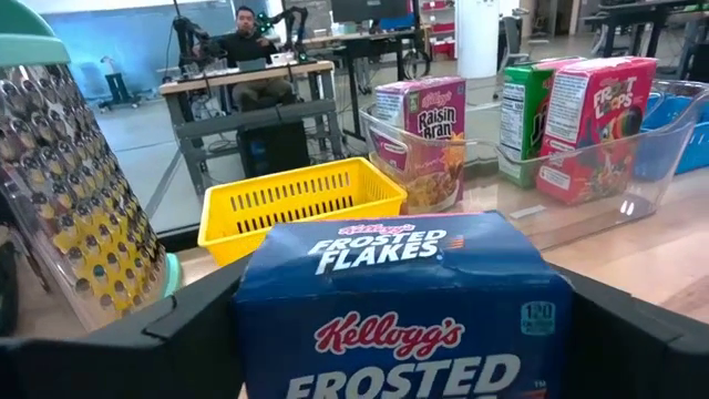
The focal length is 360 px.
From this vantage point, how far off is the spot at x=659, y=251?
approximately 10.6 in
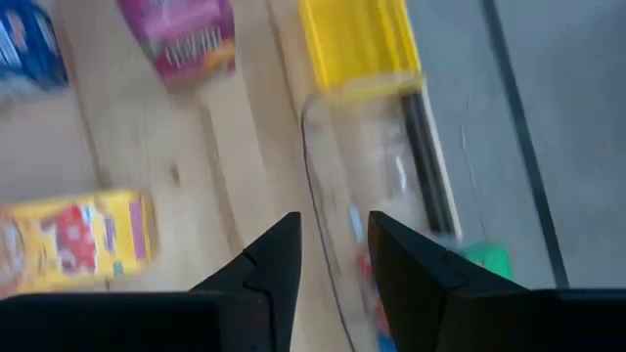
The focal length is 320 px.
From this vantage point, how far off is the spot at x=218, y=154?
approximately 13.6 in
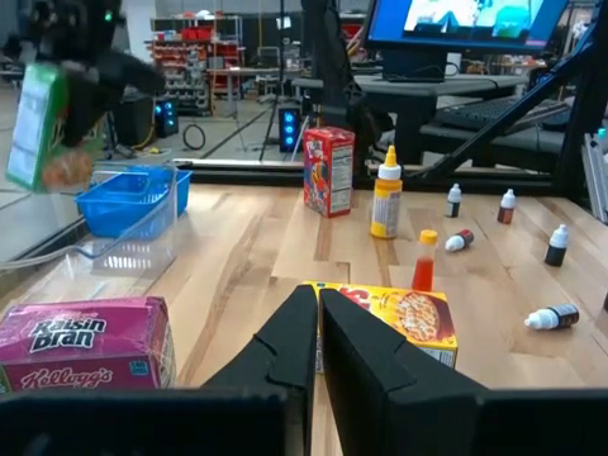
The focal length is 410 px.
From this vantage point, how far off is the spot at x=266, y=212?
approximately 25.3 in
